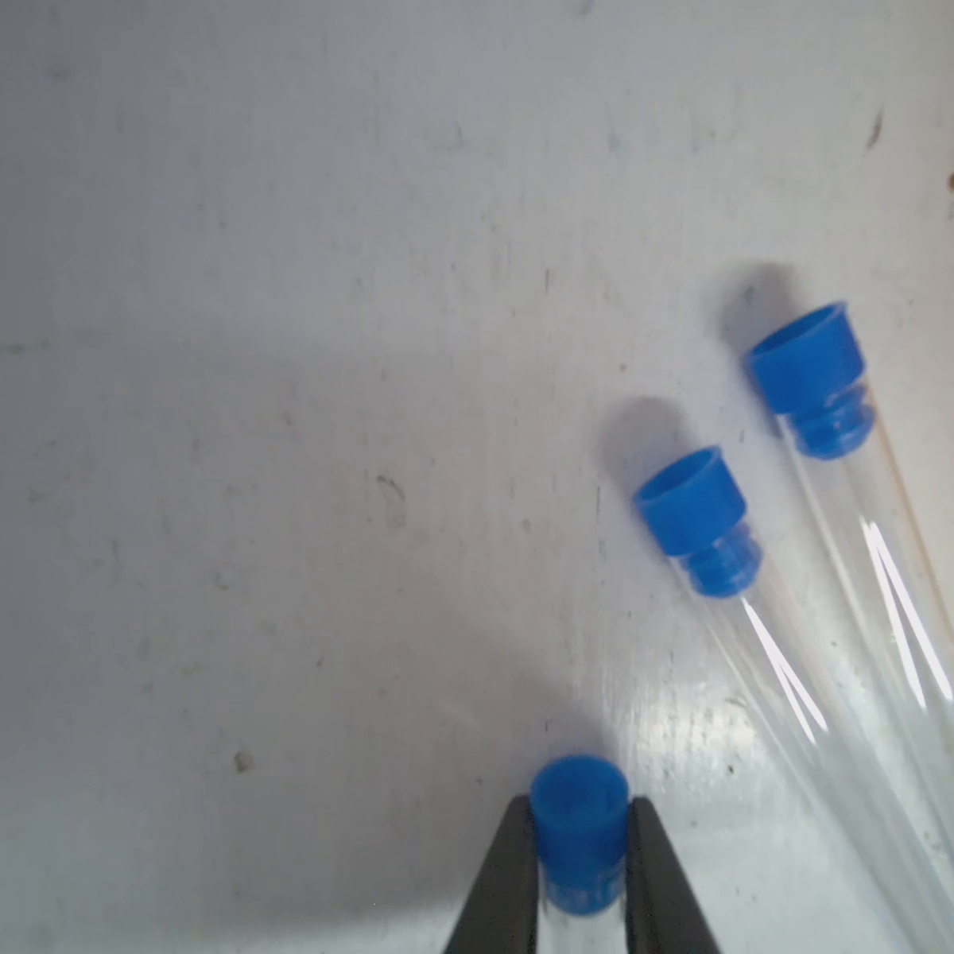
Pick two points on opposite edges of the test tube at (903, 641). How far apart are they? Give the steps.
True span: about 1.9 cm
Opposite edges: (863, 654), (950, 626)
Span in the image = sqrt((950 - 863)^2 + (654 - 626)^2) = 91 px
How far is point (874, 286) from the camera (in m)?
0.095
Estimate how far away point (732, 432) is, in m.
0.095
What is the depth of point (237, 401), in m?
0.084
